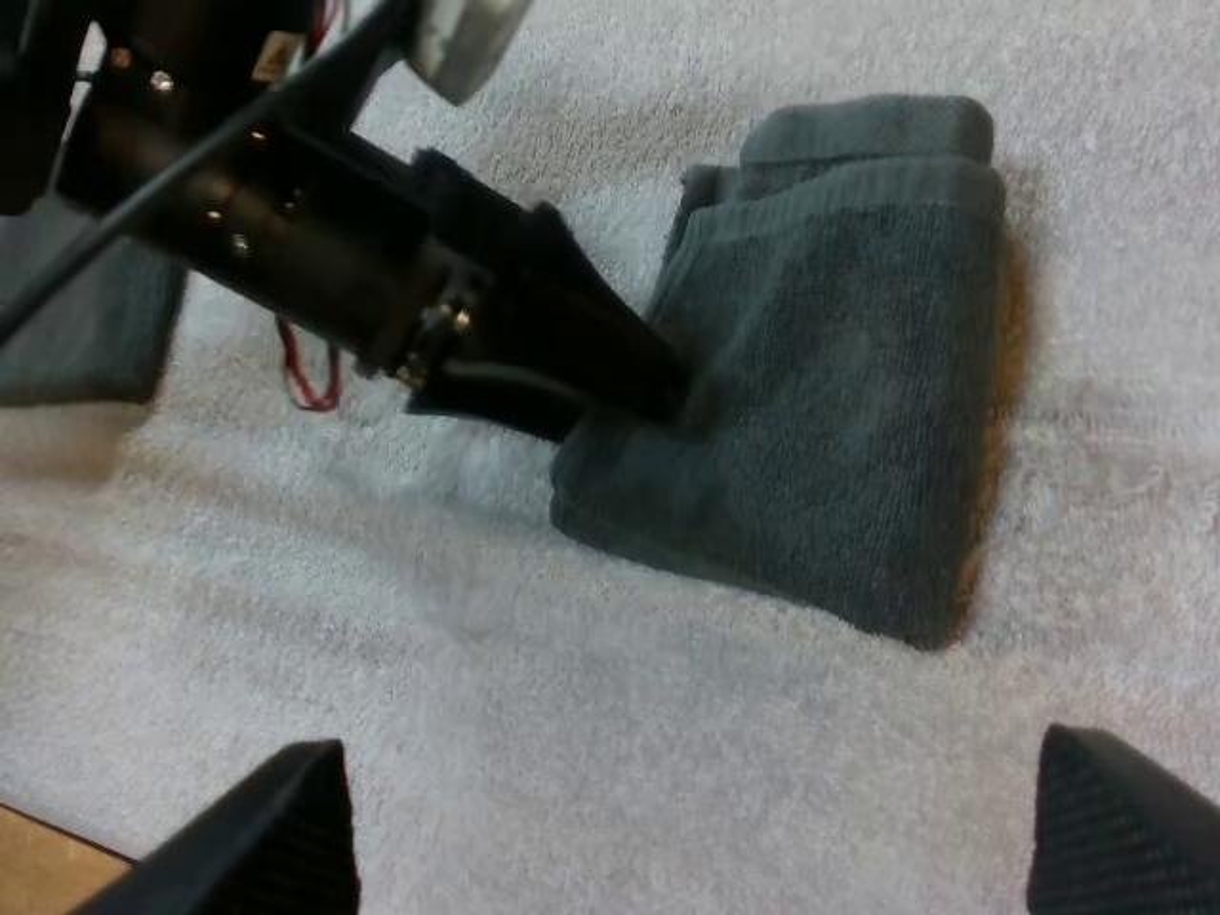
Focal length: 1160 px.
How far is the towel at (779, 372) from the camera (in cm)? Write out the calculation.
Real size ≈ 15.5 cm
Endpoints: (750, 588), (816, 108)
Apparent size = √((816 − 750)² + (588 − 108)²) = 485 px
Depth = focal length × real size / apparent size = 1160 × 15.5 / 485 = 37.1 cm
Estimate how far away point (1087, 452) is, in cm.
33.7
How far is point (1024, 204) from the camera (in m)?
0.362
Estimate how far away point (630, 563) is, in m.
0.390
